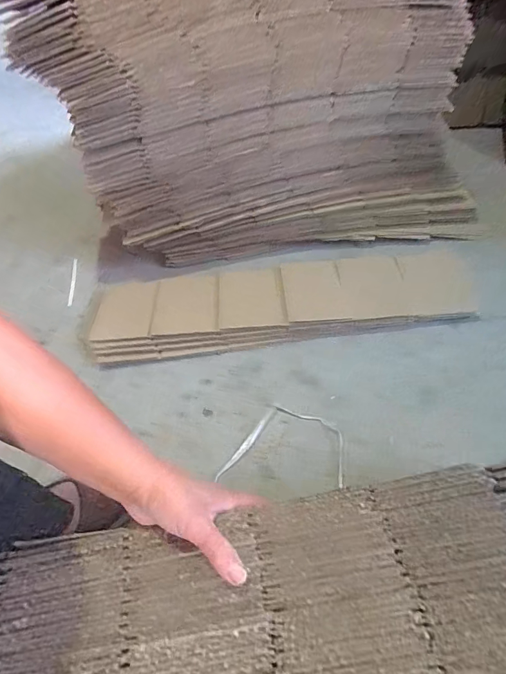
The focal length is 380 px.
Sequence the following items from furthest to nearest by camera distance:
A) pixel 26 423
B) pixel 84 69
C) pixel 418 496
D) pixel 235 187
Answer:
1. pixel 235 187
2. pixel 84 69
3. pixel 418 496
4. pixel 26 423

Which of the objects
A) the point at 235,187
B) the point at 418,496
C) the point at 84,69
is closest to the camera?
the point at 418,496

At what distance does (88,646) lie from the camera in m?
0.29

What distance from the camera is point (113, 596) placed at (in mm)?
316

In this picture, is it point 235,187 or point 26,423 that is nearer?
point 26,423

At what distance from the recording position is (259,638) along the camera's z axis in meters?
0.29

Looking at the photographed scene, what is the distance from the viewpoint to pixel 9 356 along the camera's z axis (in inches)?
11.64

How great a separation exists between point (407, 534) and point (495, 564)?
0.07m

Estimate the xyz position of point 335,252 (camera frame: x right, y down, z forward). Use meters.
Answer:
(0.168, -0.172, 0.774)

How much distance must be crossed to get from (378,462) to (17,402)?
1.406ft

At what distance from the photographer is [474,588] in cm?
29.6

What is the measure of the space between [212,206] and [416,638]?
2.131 feet

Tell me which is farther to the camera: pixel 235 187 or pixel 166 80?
pixel 235 187

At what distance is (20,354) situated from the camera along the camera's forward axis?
302 millimetres

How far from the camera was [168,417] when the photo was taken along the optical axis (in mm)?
586

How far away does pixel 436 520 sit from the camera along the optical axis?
330 millimetres

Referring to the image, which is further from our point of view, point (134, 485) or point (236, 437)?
point (236, 437)

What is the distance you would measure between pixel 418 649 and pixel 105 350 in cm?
55.5

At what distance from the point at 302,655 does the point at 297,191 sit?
67.5cm

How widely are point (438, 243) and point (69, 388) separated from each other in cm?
74.3

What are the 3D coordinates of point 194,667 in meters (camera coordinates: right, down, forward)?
(-0.043, 0.243, 0.280)

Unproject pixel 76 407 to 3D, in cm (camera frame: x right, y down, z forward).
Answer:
(-14.6, 5.8, 31.5)

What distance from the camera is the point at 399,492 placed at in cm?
34.8
